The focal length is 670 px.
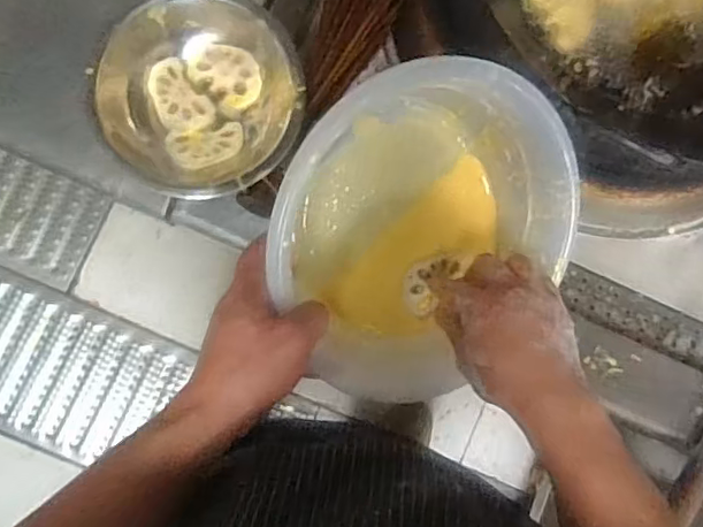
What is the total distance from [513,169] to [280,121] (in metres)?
0.220

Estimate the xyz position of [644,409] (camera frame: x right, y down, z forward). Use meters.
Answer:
(0.299, 0.148, 0.668)

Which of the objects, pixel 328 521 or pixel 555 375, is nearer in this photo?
pixel 328 521

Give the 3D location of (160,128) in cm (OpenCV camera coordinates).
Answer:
(-18.4, -13.0, 64.8)

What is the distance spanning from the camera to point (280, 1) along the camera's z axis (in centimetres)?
67.6

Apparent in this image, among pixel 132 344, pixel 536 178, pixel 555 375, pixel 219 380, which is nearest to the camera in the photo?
pixel 219 380

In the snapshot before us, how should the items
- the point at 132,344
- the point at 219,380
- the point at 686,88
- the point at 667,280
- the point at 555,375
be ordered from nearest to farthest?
the point at 219,380 → the point at 555,375 → the point at 686,88 → the point at 667,280 → the point at 132,344

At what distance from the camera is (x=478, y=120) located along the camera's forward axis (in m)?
0.556

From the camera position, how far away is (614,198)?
679 millimetres

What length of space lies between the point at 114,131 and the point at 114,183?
6.4cm

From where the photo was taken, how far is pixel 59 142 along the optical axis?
2.167 feet

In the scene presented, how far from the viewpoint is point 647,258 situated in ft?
2.411

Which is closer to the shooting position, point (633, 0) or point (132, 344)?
point (633, 0)

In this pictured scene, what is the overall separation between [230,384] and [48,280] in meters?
1.067

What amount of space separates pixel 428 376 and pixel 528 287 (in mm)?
108

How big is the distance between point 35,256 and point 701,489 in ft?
4.008

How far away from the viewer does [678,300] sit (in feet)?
2.368

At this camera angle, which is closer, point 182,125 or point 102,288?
point 182,125

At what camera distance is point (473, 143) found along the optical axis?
0.577 m

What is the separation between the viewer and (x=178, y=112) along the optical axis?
0.636 meters

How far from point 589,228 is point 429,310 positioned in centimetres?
26.5

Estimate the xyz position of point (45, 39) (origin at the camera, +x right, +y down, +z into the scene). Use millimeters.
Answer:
(-304, -223, 673)

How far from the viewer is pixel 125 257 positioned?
1.353 metres
